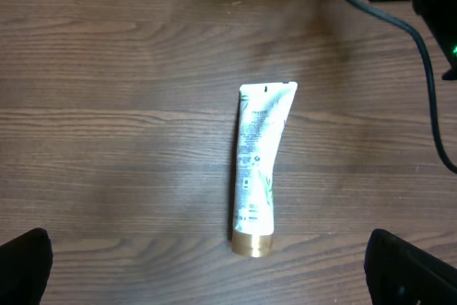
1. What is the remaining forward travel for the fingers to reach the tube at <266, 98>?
Roughly 0.288 metres
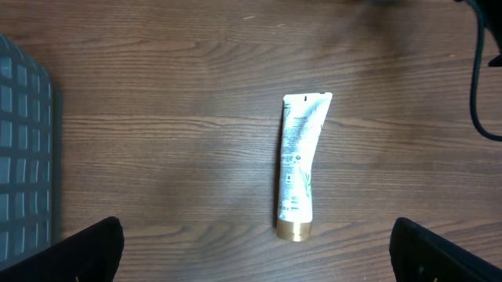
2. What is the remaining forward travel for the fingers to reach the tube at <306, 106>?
Roughly 0.288 metres
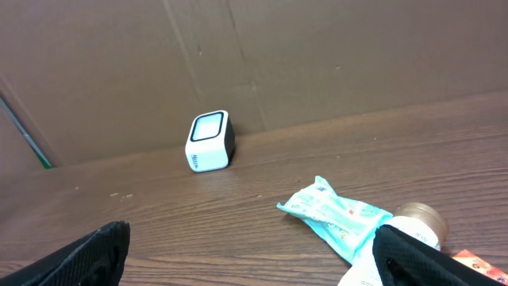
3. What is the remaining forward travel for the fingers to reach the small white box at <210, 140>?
Roughly 0.411 metres
